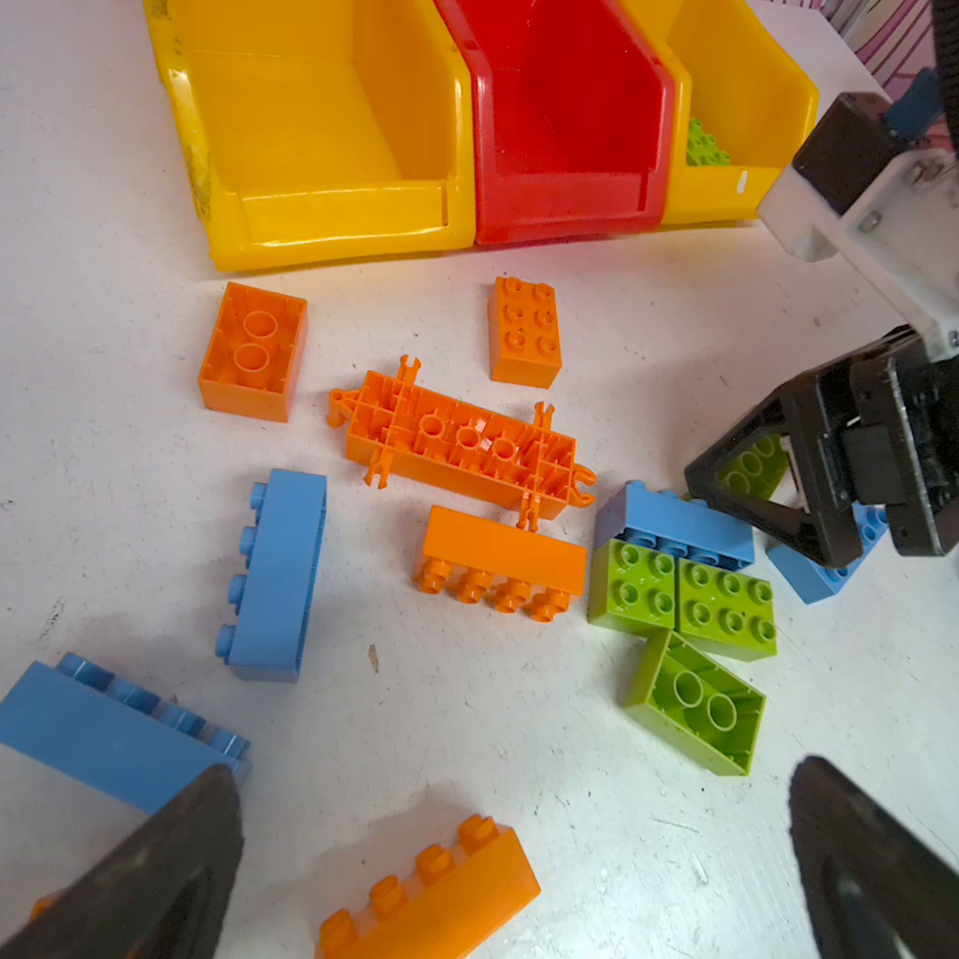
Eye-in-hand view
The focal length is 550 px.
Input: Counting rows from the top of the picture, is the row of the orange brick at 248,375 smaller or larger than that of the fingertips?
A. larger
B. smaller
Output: B
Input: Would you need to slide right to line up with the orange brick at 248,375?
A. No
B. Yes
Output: A
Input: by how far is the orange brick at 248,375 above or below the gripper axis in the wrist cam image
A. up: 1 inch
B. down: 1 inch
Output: A
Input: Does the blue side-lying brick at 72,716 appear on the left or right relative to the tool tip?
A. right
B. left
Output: B
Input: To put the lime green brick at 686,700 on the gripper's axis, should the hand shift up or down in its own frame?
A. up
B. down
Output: B
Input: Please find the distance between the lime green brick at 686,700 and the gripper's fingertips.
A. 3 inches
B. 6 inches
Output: B
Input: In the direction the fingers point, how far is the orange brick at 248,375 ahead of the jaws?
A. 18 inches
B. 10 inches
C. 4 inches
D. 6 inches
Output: D
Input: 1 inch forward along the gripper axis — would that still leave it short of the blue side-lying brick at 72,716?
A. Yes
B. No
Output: A
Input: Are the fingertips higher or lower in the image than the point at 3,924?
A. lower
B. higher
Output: B
